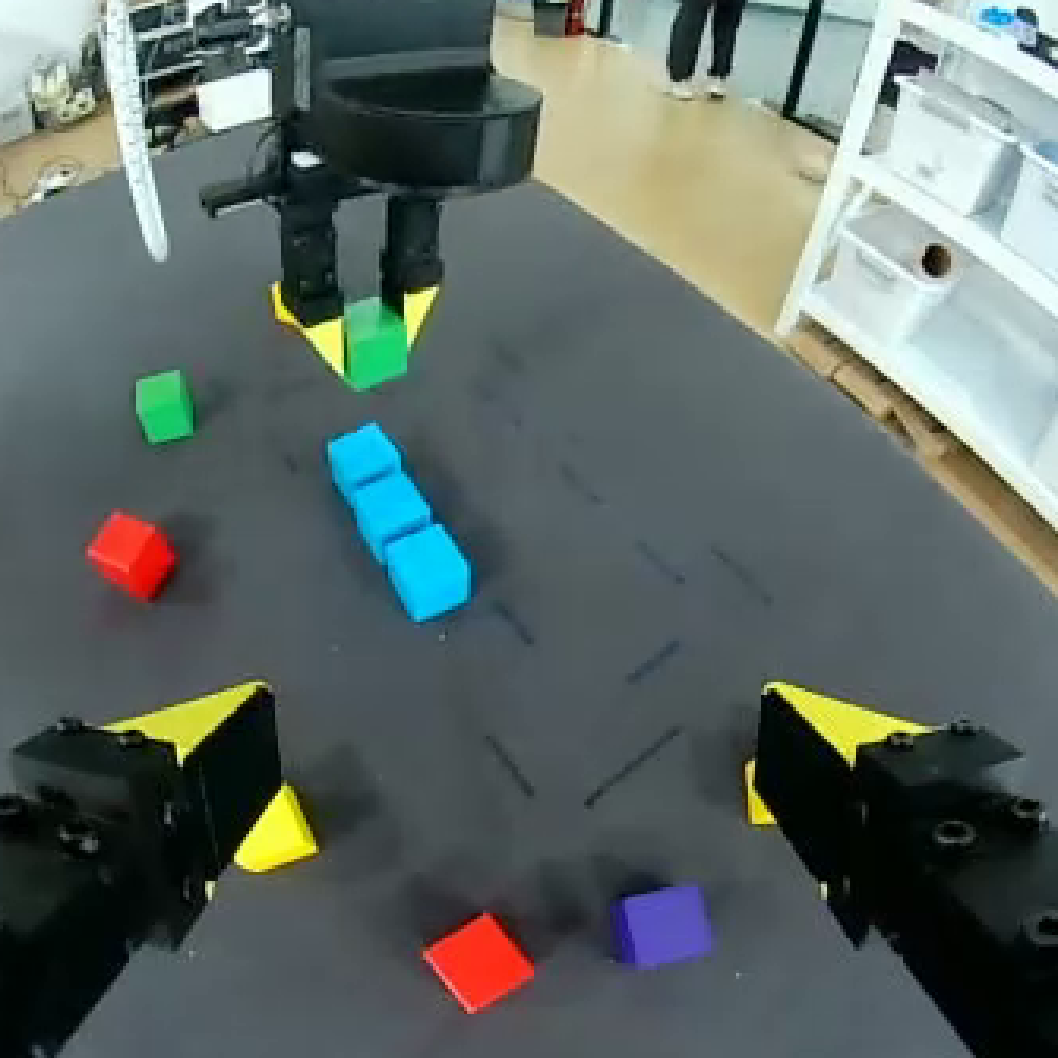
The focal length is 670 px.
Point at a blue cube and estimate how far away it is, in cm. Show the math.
Pixel: (427, 563)
Edge pixels: (410, 534), (448, 610)
Span in the image = √((448 - 410)² + (610 - 534)²) = 85 px
Real span ≈ 4.0 cm
Distance = focal length × real span / span in the image = 670 × 4.0 / 85 = 31.5 cm
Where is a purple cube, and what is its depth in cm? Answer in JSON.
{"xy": [658, 926], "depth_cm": 20.2}
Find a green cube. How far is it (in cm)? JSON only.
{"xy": [377, 339], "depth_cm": 30.5}
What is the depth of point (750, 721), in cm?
29.3
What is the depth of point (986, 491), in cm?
140.7
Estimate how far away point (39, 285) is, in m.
0.468
